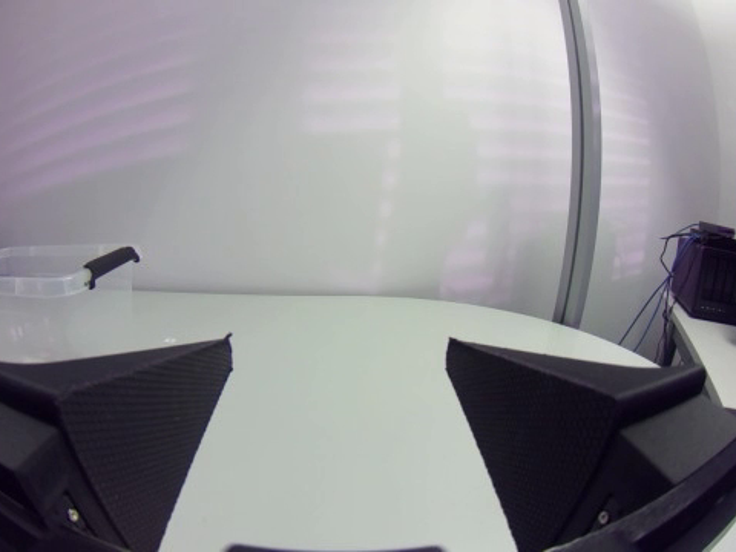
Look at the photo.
Estimate how far from the lens the surface at 583,94 is. Answer in mm. No need to be exact. Spell it out.
Five hundred thirty-eight millimetres
distance camera the surface at 220,509
Answer in mm. No need to be exact. Spell it out.
Two hundred twenty-one millimetres
Which of these two is further from the camera: the surface at 563,98, the surface at 509,385?
The surface at 563,98
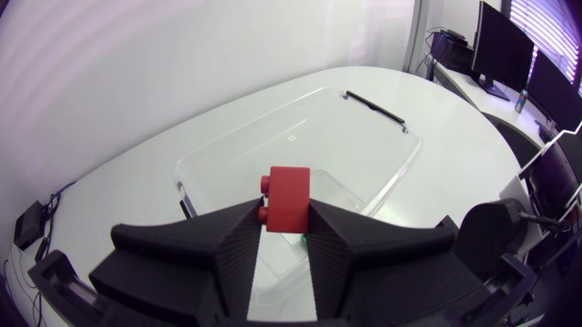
Estimate how far from the lens the surface at 181,45 is. Answer in mm. No need to be exact. Spell it out.
Four hundred sixty-four millimetres
distance camera the surface at 322,191
Answer in mm. No need to be exact. Spell it out.
Three hundred ninety-two millimetres
Which of these two is further from the camera: the surface at 438,219, the surface at 224,80?
The surface at 224,80
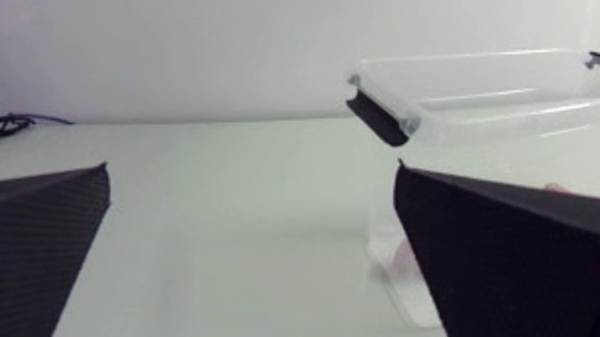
Estimate how far from the lens the surface at 83,135 is. Answer in mm. No need to be exact. Spell it out.
Seven hundred fifteen millimetres
distance camera the surface at 510,251
Answer in mm. No need to be exact. Spell it out.
Sixty-nine millimetres
Which of these two is further from the camera: the surface at 428,41, the surface at 227,163?
The surface at 428,41
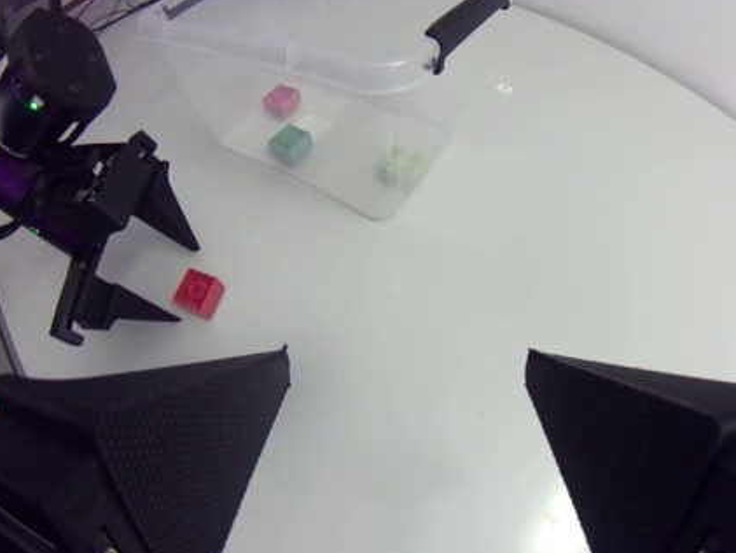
Estimate how far from the lens the surface at 600,221 is. Answer in mm. No need to be exact. Spell it out.
Three hundred thirty-one millimetres
distance camera the surface at 278,317
Answer in mm. No need to be exact. Spell it out.
Three hundred fifteen millimetres
Which of these two is further from the camera: the surface at 686,228, the surface at 600,511?
The surface at 686,228
